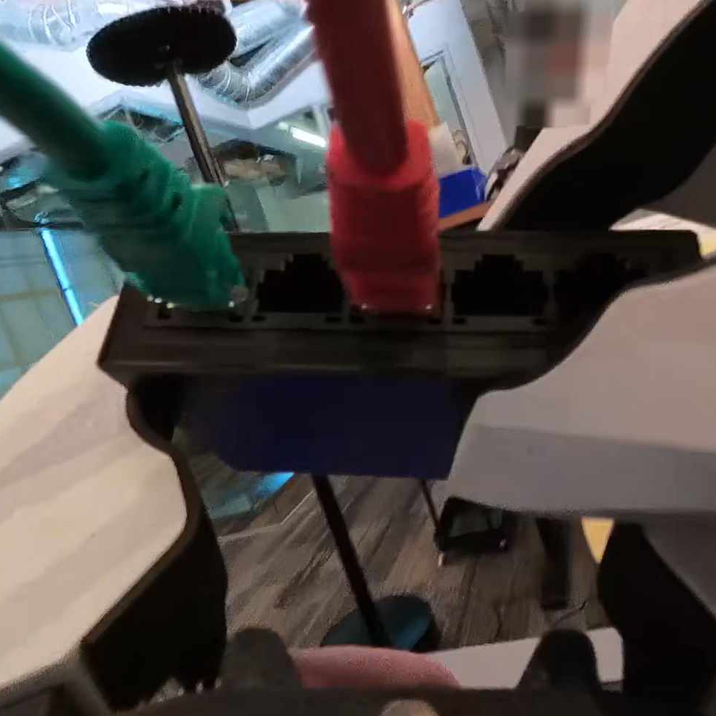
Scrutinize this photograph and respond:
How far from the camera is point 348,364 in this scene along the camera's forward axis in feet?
0.26

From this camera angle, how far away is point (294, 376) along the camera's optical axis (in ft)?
0.27

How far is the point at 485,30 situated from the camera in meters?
3.92

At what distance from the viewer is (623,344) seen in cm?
5.5

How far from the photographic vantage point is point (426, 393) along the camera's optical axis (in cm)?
8.3

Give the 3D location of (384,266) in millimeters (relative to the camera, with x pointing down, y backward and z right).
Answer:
(-11, -66, 4)

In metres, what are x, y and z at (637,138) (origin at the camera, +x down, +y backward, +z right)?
(-0.029, -0.072, 0.037)

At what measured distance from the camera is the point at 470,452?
0.08 metres

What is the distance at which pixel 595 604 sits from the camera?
66.34 inches

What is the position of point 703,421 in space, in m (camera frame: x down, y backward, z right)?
(0.005, -0.045, 0.028)

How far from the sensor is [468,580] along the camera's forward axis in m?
2.10

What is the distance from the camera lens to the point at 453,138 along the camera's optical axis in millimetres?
1601
